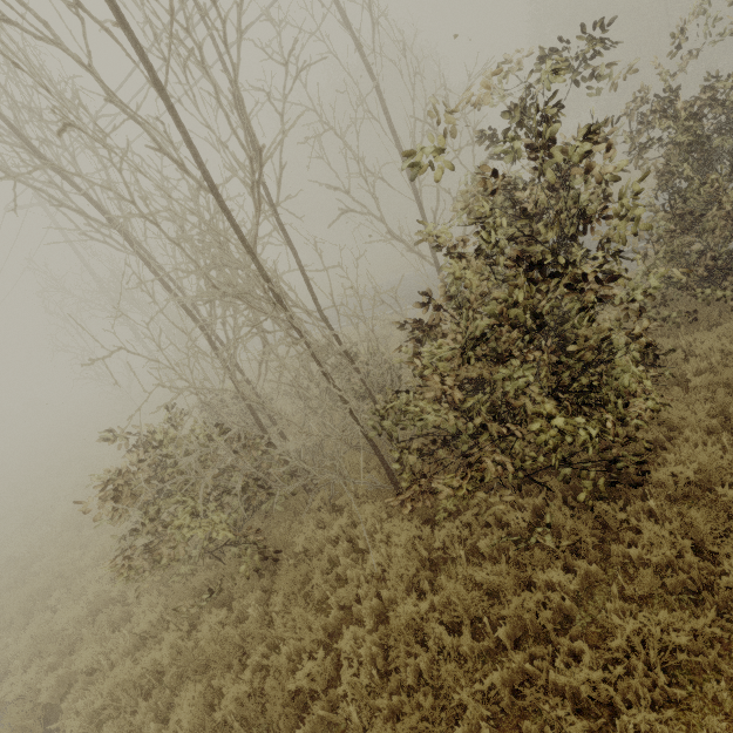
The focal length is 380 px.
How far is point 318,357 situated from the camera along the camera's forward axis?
17.1 ft

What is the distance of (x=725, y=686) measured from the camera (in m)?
3.54

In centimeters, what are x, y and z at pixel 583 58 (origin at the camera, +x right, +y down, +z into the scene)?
(270, -384, 466)

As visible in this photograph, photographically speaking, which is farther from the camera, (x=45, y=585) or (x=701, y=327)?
(x=45, y=585)

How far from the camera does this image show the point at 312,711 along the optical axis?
15.3 feet

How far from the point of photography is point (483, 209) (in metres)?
3.59

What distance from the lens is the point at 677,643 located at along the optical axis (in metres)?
3.66

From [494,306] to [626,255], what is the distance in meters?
12.9

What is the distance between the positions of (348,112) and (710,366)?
34074 millimetres

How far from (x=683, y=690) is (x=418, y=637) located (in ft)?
9.31

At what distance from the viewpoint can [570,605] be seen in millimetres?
4539

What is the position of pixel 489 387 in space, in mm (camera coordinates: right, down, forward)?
(1703, 285, 5191)

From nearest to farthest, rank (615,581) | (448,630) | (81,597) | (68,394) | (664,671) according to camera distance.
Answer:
(664,671)
(615,581)
(448,630)
(81,597)
(68,394)

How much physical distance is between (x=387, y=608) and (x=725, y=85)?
9.96m

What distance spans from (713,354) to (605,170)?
19.8 feet

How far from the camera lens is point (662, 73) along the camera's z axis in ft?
18.7

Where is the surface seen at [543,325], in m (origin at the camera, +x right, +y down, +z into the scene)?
(1.61, -0.38, 3.41)

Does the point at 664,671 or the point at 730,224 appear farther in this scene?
the point at 730,224

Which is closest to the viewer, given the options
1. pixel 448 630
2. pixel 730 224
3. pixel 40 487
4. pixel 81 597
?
pixel 448 630

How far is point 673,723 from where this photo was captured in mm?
3406
